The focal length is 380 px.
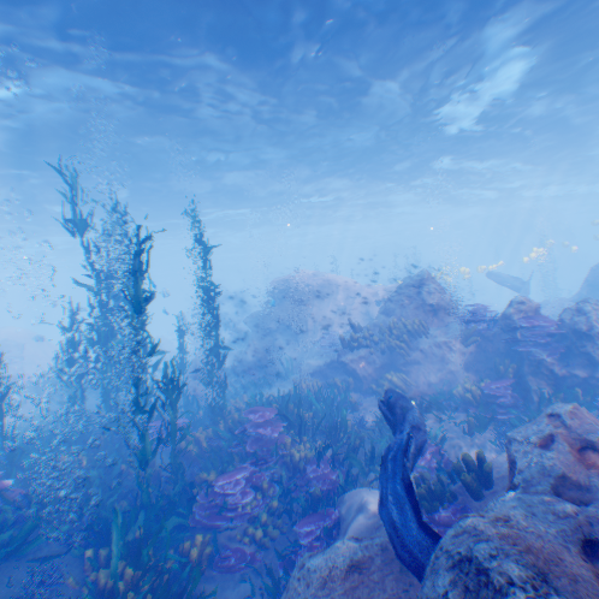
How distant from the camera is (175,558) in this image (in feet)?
23.0

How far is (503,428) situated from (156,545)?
800cm

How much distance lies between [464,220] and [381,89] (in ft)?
150

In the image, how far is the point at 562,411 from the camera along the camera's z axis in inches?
220

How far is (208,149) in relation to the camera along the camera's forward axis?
2136cm

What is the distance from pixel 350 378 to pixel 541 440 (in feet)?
26.3

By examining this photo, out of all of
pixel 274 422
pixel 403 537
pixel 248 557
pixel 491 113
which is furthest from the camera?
pixel 491 113

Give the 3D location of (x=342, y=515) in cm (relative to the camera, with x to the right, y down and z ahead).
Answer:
(89, 429, 783)

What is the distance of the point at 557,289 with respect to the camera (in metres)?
35.3

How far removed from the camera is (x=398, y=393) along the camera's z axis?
6.67m

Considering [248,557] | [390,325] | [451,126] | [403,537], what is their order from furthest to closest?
[451,126] > [390,325] > [248,557] > [403,537]

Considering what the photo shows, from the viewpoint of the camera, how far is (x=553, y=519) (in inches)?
152

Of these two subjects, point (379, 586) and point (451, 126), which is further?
point (451, 126)

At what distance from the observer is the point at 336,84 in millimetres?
15447

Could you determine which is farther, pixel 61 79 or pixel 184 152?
pixel 184 152

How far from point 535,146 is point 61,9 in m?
26.9

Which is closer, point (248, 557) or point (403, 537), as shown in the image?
point (403, 537)

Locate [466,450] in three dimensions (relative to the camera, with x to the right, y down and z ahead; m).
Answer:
(4.17, 3.72, 9.42)

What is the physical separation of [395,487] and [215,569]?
435 cm

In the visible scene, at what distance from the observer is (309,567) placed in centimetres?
525

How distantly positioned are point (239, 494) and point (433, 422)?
5.44m

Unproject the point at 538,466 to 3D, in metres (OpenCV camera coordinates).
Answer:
(3.11, 2.15, 4.86)

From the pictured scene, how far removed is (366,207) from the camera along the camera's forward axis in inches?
1589
